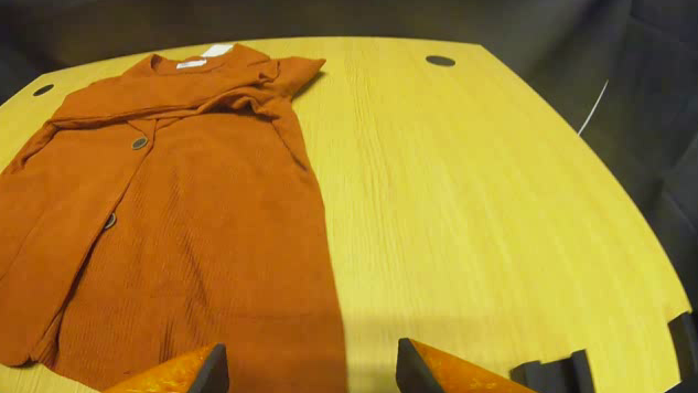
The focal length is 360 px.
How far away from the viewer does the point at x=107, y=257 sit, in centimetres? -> approx. 23.6cm
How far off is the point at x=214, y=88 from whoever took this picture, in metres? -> approx. 0.416m
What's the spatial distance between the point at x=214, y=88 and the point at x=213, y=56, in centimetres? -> approx. 21.9cm
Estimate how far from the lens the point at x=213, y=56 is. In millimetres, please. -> approx. 572mm
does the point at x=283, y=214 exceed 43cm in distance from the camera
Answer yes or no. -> no
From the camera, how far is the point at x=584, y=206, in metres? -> approx. 0.318m
